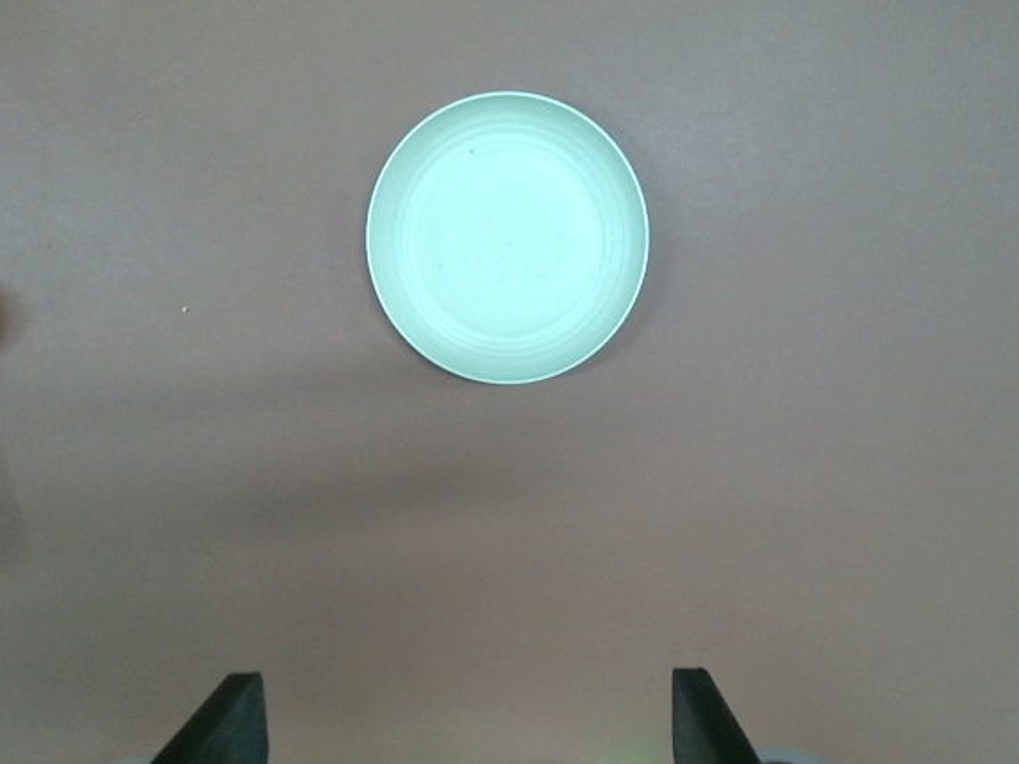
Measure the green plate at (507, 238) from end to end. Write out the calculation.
Physical size ≈ 22.5 cm
Opposite edges: (507, 91), (507, 384)
Apparent size = 384 − 91 = 293 px
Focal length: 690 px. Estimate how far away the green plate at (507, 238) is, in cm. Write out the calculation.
Depth = focal length × physical size ÷ apparent size = 690 × 22.5 ÷ 293 = 53.0 cm
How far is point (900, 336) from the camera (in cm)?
57.4
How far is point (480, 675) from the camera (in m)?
0.670
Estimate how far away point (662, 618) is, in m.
0.647
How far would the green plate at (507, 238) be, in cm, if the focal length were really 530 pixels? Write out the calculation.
Depth = focal length × physical size ÷ apparent size = 530 × 22.5 ÷ 293 = 40.7 cm
